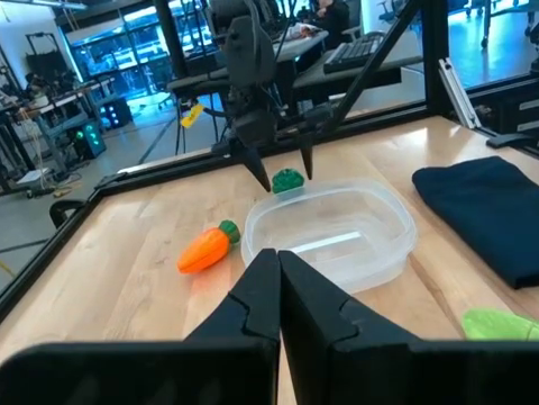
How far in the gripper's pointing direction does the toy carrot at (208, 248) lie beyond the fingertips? 304 mm
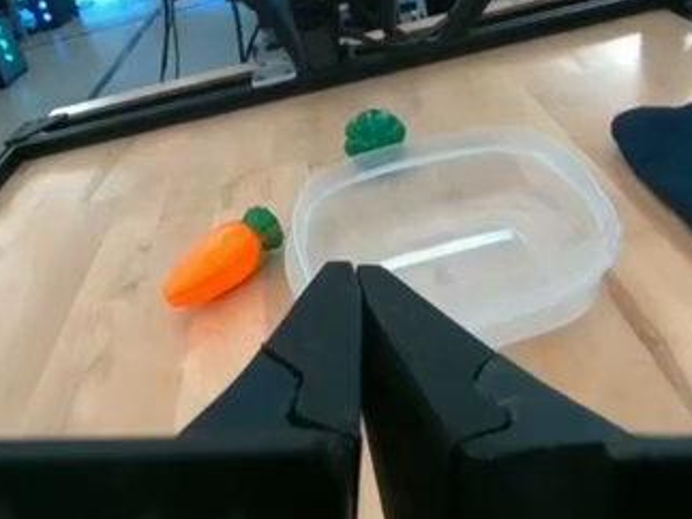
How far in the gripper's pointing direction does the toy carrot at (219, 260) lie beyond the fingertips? 303 mm
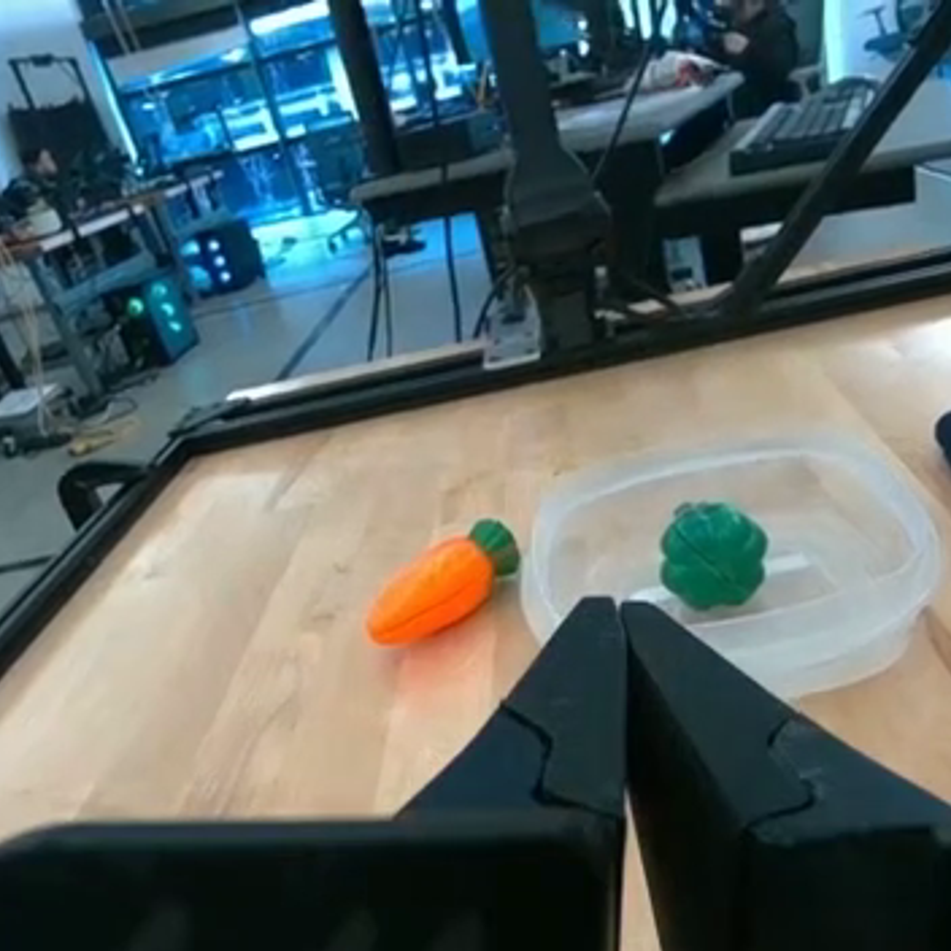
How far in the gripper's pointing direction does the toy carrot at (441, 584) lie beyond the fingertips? 305 mm
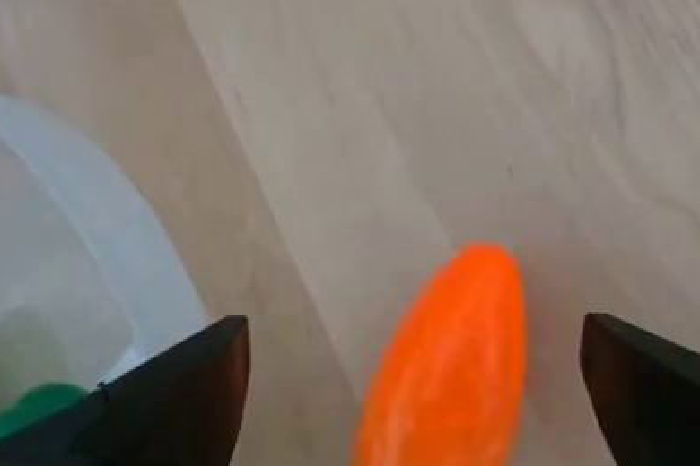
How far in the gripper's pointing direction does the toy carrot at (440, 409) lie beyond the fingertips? 16 mm
